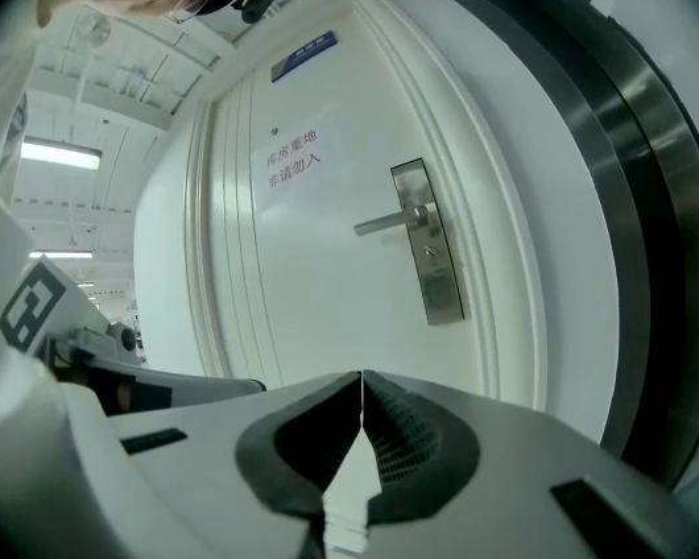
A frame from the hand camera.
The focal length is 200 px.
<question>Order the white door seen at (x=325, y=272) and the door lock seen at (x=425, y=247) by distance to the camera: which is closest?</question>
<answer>The door lock.</answer>
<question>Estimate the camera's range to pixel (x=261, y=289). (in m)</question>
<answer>0.571 m.</answer>
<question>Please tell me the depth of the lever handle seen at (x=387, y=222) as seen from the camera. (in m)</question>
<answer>0.334 m.</answer>
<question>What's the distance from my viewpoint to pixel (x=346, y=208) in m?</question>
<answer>0.442 m.</answer>
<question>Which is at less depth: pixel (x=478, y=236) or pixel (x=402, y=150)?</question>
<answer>Pixel (x=478, y=236).</answer>
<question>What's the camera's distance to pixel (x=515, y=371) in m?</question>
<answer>0.253 m.</answer>
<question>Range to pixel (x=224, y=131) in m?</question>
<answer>0.709 m.</answer>
